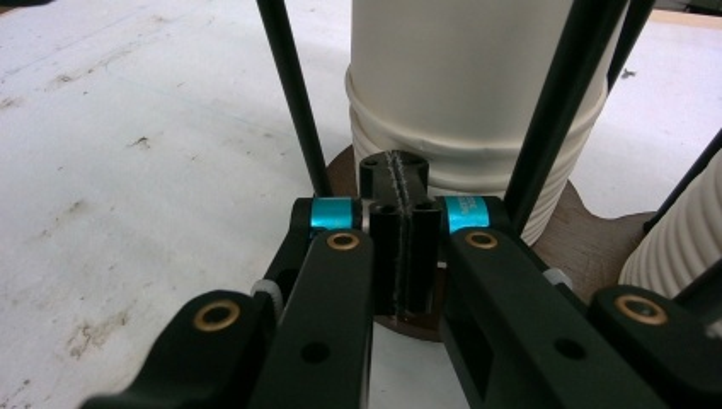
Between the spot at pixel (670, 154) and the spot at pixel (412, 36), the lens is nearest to the spot at pixel (412, 36).
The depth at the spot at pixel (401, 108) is 3 inches.
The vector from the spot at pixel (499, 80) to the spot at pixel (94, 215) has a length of 7 inches.
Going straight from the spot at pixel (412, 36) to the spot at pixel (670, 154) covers 6 inches.
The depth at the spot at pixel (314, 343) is 2 inches.
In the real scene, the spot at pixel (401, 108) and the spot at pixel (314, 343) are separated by 2 inches, point to point.
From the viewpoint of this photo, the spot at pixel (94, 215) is 7 inches away.
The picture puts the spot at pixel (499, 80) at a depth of 3 inches.
